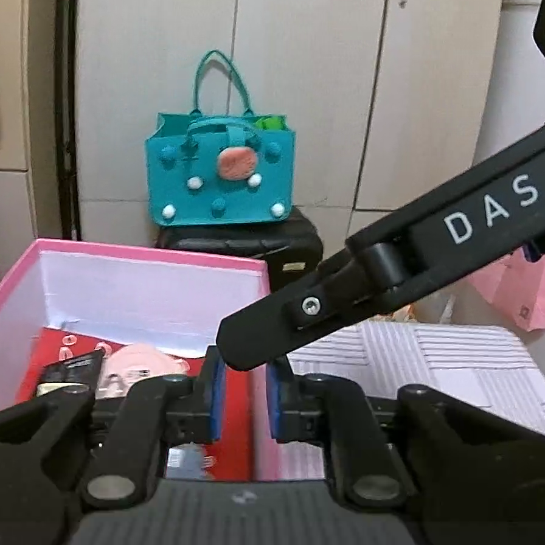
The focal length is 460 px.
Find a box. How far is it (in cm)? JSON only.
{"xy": [149, 255], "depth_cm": 38.4}
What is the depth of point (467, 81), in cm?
103.6
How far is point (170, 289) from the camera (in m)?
0.396
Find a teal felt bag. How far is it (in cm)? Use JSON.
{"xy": [219, 173], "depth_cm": 87.3}
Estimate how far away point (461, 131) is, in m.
1.104
